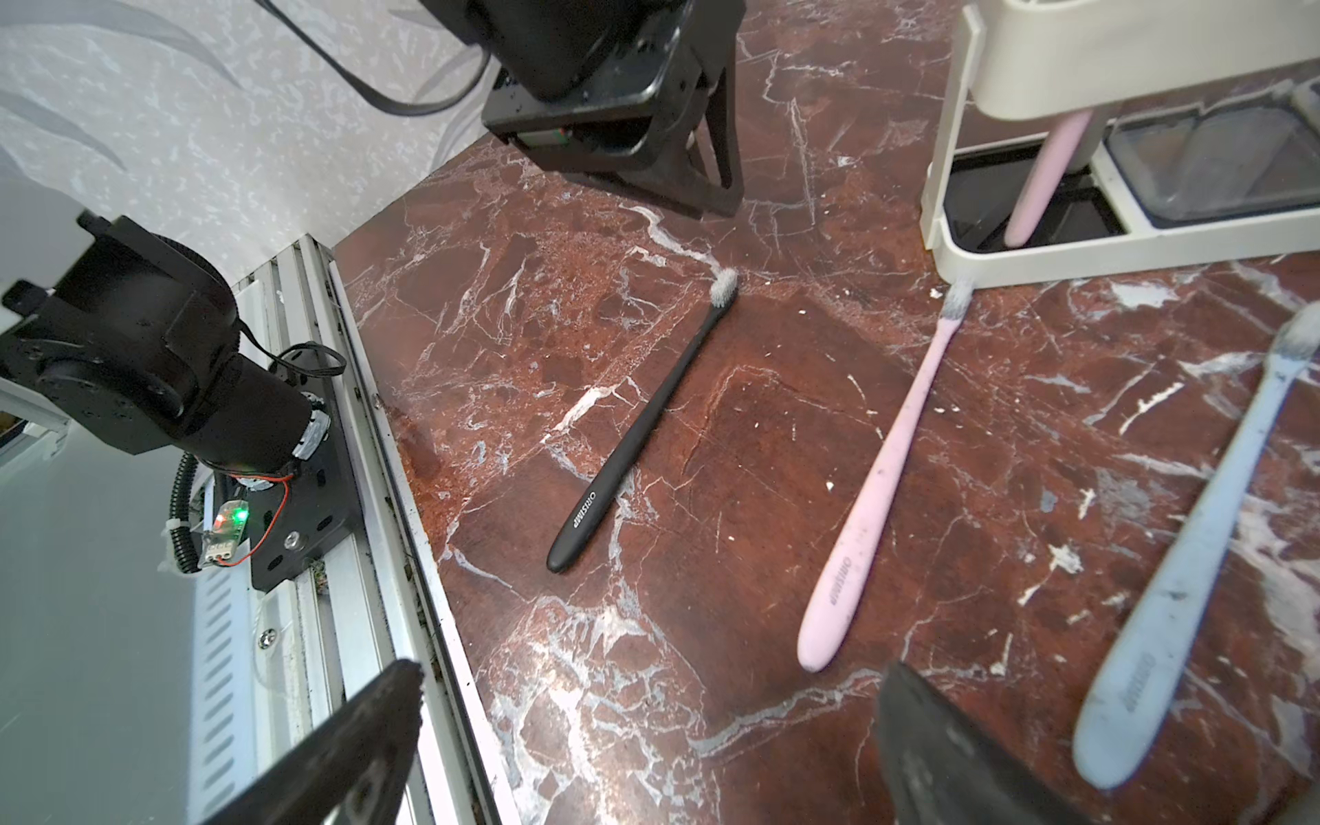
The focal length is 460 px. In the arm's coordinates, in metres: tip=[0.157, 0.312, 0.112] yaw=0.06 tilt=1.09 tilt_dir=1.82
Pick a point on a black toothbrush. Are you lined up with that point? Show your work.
Black toothbrush: pixel (593, 505)
Spot straight below the gripper: (736, 715)
Gap right in the image ≈ -0.062 m
Gap up in the image ≈ 0.085 m
Image right, in the arm's axes = (cos(yaw), sin(yaw)) = (cos(0.06), sin(0.06)) = (0.998, 0.060)
Image up, in the arm's axes = (-sin(yaw), cos(yaw)) = (-0.060, 0.998)
Move = gap right × image right + gap up × image up = -0.062 × (0.998, 0.060) + 0.085 × (-0.060, 0.998) = (-0.067, 0.081) m
New position = tip + move = (0.157, 0.312) + (-0.067, 0.081) = (0.090, 0.393) m
Distance to move = √((-0.067)² + 0.081²) = 0.105 m
Lined up (within 0.02 m)? 0.105 ≥ 0.02, so no
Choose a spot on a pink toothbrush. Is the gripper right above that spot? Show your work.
Pink toothbrush: pixel (841, 582)
Spot straight below the gripper: (736, 715)
Gap right in the image ≈ 0.047 m
Gap up in the image ≈ 0.041 m
Image right, in the arm's axes = (cos(yaw), sin(yaw)) = (cos(0.06), sin(0.06)) = (0.998, 0.060)
Image up, in the arm's axes = (-sin(yaw), cos(yaw)) = (-0.060, 0.998)
Move = gap right × image right + gap up × image up = 0.047 × (0.998, 0.060) + 0.041 × (-0.060, 0.998) = (0.044, 0.044) m
New position = tip + move = (0.157, 0.312) + (0.044, 0.044) = (0.201, 0.356) m
Distance to move = √(0.044² + 0.044²) = 0.062 m
Lined up (within 0.02 m)? 0.062 ≥ 0.02, so no
